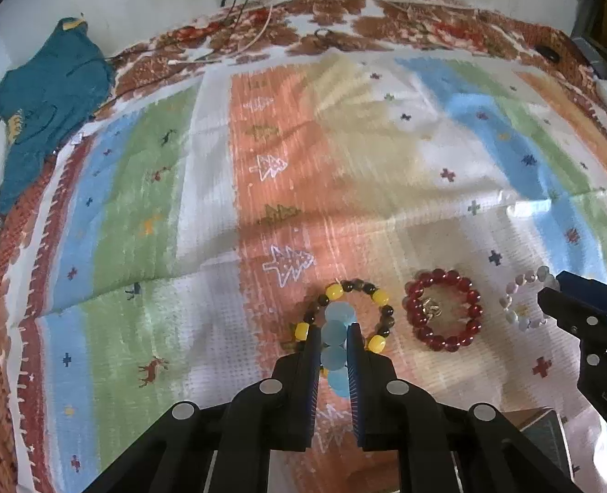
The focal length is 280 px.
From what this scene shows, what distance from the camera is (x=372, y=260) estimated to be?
237 millimetres

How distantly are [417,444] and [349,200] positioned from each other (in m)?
0.237

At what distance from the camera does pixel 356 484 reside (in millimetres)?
146

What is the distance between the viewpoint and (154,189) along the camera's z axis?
0.305m

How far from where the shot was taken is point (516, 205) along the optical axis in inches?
9.30

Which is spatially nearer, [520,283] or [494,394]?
[494,394]

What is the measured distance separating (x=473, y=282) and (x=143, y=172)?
0.400m

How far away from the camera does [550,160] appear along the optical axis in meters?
0.287

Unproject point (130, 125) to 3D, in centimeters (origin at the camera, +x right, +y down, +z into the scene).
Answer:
(-31.1, -21.6, 40.2)

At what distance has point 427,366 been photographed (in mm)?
189

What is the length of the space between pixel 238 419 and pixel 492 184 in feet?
1.061

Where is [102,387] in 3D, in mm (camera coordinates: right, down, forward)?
(-194, 126, 193)

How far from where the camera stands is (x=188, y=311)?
22.1cm

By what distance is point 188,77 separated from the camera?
1.508ft

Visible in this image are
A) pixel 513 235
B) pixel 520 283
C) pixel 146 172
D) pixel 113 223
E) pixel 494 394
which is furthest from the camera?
pixel 146 172

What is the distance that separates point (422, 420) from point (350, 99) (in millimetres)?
397

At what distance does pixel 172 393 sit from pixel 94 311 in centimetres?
12.8

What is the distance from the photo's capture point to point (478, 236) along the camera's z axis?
0.765 feet

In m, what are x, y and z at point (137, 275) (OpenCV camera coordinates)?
(-0.166, 0.026, 0.246)

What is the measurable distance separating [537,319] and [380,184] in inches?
7.99

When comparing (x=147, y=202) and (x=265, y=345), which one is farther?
(x=147, y=202)

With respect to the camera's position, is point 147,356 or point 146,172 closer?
point 147,356

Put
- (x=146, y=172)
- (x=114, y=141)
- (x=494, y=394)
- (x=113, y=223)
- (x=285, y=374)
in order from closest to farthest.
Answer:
(x=285, y=374) < (x=494, y=394) < (x=113, y=223) < (x=146, y=172) < (x=114, y=141)
